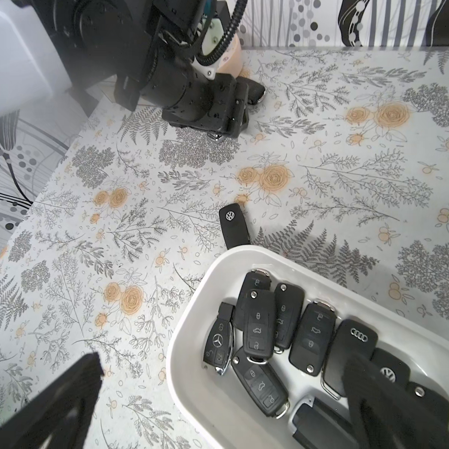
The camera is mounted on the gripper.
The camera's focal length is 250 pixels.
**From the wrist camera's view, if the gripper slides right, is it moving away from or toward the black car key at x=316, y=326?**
toward

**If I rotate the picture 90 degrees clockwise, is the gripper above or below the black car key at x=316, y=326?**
above

